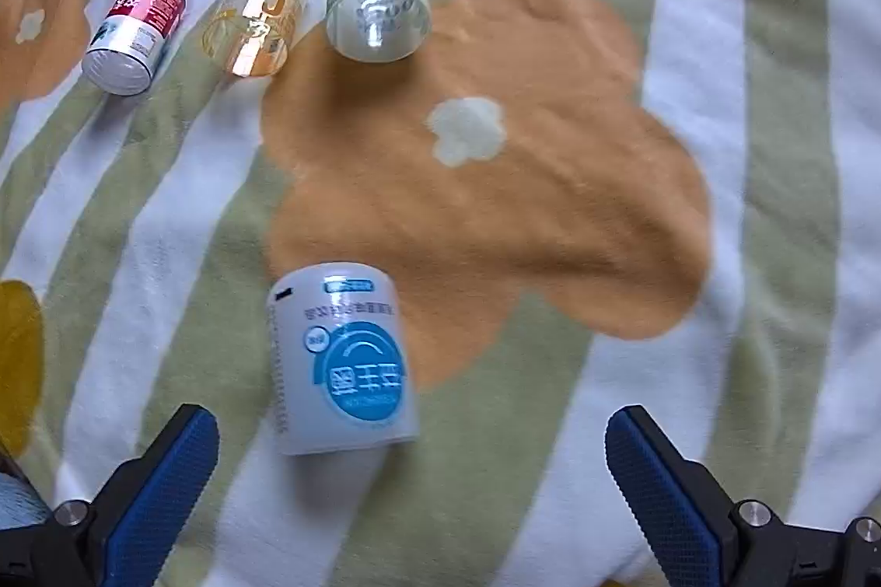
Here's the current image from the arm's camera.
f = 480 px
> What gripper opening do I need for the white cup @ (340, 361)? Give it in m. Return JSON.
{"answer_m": 0.053}
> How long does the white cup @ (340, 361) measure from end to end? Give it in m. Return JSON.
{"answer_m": 0.076}
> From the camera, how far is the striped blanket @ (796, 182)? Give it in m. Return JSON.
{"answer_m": 0.205}
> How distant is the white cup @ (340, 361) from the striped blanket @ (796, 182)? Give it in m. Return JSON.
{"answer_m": 0.266}
